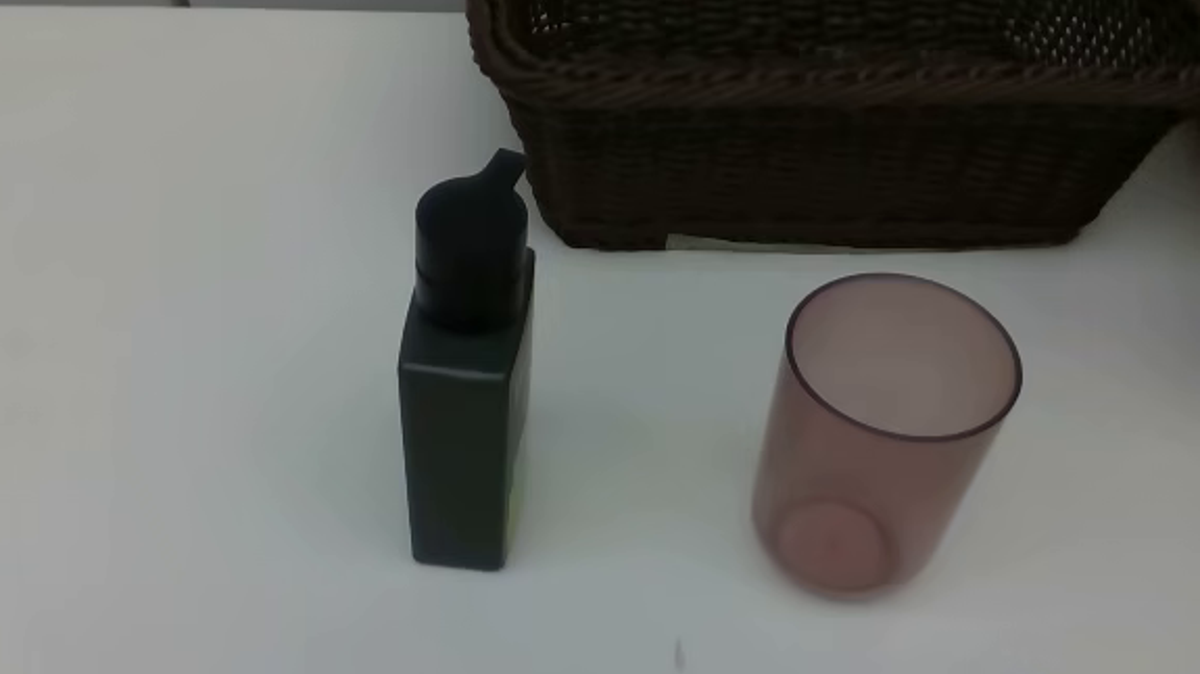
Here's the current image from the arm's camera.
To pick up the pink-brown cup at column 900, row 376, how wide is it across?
Approx. 2.5 in
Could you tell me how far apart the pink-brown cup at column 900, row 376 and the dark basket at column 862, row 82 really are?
Approx. 4.7 in
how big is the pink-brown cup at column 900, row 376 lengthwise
Approx. 4.2 in
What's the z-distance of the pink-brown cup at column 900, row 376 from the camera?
Approx. 16.2 in
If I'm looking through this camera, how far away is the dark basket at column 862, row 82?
Approx. 18.2 in
